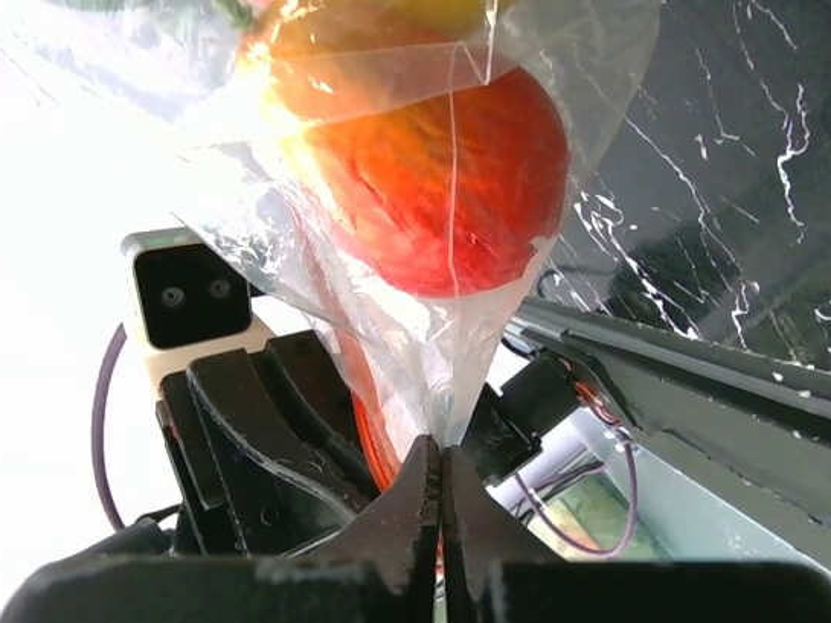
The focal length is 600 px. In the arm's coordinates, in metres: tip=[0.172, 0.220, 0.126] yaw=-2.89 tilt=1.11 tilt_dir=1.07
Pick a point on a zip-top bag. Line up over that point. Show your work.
Zip-top bag: pixel (413, 200)
Going straight down, the gripper lands at: (805, 174)
Offset right in the picture ≈ -0.047 m
Offset up in the picture ≈ 0.025 m (measured in the arm's xy plane; from this camera angle, the point appears below the landing spot)
Picture right, in the arm's axes = (cos(yaw), sin(yaw)) = (cos(-2.89), sin(-2.89)) = (-0.969, -0.249)
Picture up, in the arm's axes = (-sin(yaw), cos(yaw)) = (0.249, -0.969)
Move = offset right · picture right + offset up · picture up = -0.047 · (-0.969, -0.249) + 0.025 · (0.249, -0.969) = (0.052, -0.013) m
Target = tip + move = (0.172, 0.220) + (0.052, -0.013) = (0.224, 0.207) m
Length of the move = √(0.052² + (-0.013)²) = 0.054 m
Lined up before the move (within 0.02 m)? 0.054 ≥ 0.02, so no
